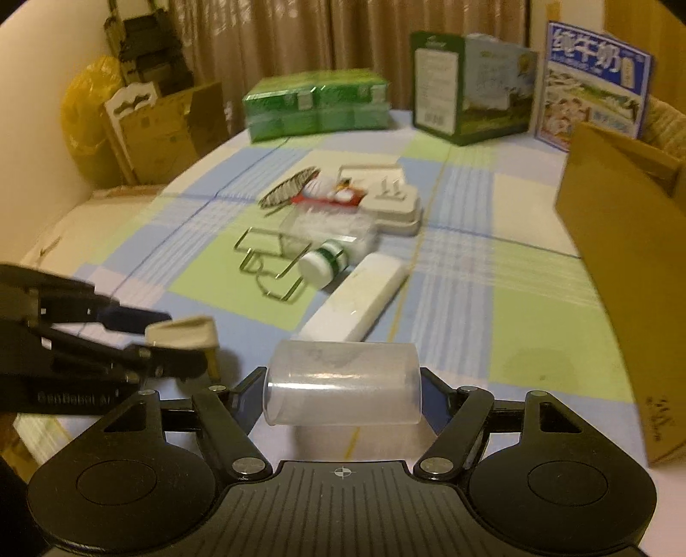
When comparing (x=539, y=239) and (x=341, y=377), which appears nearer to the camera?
(x=341, y=377)

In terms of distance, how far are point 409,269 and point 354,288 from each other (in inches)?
2.53

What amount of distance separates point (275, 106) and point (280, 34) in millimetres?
1196

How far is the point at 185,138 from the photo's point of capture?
997 millimetres

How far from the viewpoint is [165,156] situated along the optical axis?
1063 millimetres

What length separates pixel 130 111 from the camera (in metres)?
1.065

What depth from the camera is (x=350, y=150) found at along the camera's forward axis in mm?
488

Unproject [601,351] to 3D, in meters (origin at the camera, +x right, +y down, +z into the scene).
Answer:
(0.218, 0.046, 0.202)

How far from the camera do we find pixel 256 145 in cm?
54.3

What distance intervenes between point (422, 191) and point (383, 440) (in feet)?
1.012

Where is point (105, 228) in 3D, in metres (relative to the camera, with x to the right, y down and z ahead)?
(-0.910, -0.264, 0.976)

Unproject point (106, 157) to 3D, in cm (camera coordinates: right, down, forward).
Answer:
(-110.8, -65.8, 110.4)

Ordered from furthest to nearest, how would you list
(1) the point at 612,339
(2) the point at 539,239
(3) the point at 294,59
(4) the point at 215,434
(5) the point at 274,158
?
(3) the point at 294,59, (5) the point at 274,158, (2) the point at 539,239, (1) the point at 612,339, (4) the point at 215,434

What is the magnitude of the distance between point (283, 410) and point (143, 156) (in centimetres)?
141.3

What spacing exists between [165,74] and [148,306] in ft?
6.186

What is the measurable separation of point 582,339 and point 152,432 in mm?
290

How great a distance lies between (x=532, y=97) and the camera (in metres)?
0.508

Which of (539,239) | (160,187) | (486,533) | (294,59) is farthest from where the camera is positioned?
(294,59)

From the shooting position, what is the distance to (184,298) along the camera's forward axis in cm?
27.7

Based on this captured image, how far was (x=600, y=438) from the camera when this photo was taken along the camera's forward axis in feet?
0.175

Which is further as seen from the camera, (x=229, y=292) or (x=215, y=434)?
(x=229, y=292)

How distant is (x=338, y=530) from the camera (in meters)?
0.041
